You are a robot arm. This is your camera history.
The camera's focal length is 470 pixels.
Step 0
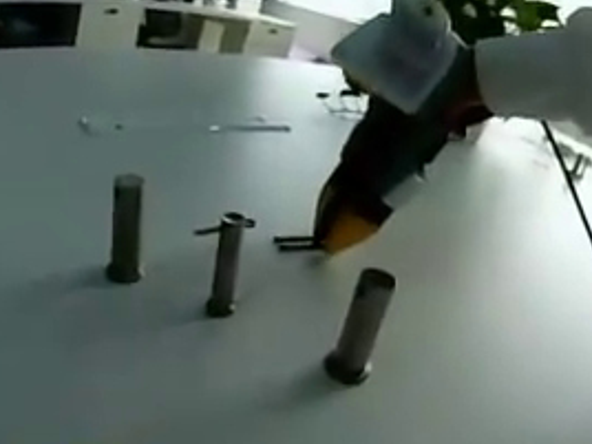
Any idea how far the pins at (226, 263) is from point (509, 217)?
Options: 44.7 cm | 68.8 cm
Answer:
44.7 cm
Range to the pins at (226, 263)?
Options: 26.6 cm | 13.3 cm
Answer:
26.6 cm
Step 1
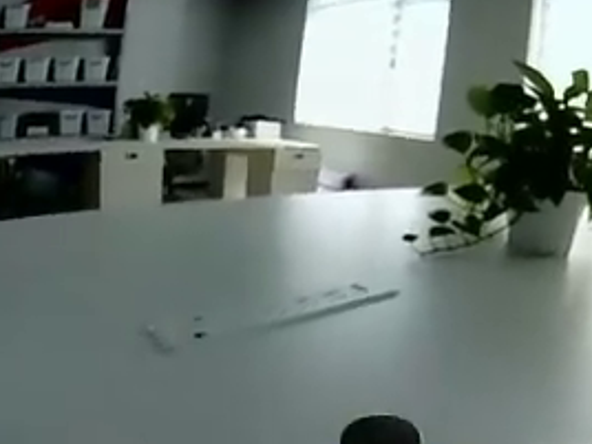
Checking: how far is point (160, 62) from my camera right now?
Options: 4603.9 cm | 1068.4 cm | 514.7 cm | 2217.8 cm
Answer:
514.7 cm
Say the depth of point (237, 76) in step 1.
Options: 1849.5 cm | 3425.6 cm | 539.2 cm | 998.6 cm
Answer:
539.2 cm
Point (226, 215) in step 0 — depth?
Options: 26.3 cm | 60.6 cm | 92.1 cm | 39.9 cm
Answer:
26.3 cm
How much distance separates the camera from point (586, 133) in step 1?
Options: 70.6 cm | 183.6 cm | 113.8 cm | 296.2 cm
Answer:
70.6 cm
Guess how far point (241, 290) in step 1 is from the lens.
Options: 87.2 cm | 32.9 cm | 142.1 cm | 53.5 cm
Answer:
53.5 cm
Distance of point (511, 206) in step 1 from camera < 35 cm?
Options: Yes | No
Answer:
No
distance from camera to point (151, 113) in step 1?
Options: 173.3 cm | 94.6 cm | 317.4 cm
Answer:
317.4 cm
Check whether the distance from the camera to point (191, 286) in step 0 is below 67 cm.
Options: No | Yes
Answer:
Yes
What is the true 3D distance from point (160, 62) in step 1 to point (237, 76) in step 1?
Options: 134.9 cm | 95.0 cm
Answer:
95.0 cm
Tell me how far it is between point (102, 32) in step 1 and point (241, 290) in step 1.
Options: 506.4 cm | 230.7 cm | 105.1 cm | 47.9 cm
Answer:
506.4 cm
